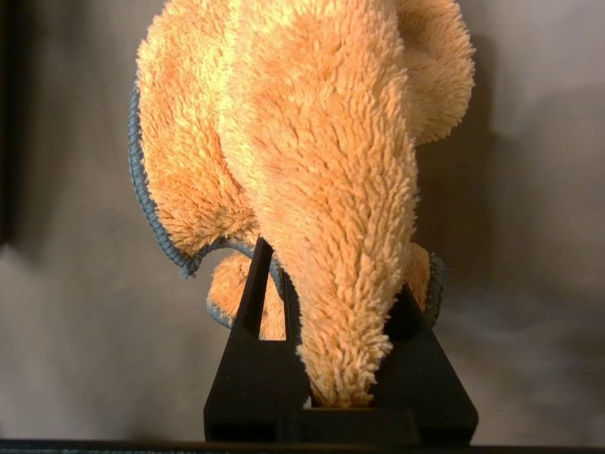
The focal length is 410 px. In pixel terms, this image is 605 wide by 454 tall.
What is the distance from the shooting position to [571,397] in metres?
0.18

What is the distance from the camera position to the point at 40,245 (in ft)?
1.23

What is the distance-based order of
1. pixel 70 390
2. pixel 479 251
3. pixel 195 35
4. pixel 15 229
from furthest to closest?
1. pixel 70 390
2. pixel 15 229
3. pixel 479 251
4. pixel 195 35

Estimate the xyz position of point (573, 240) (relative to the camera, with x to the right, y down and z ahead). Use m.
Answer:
(0.100, 0.005, 0.153)

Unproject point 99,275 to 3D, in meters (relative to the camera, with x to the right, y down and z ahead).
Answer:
(-0.178, 0.042, 0.345)

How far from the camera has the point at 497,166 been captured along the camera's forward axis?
15.4cm

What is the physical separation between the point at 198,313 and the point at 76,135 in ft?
0.50

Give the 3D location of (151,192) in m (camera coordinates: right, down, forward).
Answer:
(-0.039, -0.009, 0.102)

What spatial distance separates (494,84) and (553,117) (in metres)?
0.02

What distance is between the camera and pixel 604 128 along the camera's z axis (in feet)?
0.44

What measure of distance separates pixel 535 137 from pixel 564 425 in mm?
133

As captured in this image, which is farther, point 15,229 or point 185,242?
point 15,229

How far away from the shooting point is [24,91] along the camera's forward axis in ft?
0.93

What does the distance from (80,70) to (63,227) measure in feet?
0.50

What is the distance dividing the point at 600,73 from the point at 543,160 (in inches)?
1.21

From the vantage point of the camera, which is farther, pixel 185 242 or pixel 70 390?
pixel 70 390

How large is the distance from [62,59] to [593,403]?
0.34m

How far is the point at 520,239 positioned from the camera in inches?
6.37

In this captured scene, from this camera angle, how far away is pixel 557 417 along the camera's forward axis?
0.609 feet

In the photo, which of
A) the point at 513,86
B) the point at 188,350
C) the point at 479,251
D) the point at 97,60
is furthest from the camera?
the point at 188,350

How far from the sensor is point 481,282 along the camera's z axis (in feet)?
0.58

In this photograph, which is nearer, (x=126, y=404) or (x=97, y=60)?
(x=97, y=60)

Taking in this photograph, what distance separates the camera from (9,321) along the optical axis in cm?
51.5
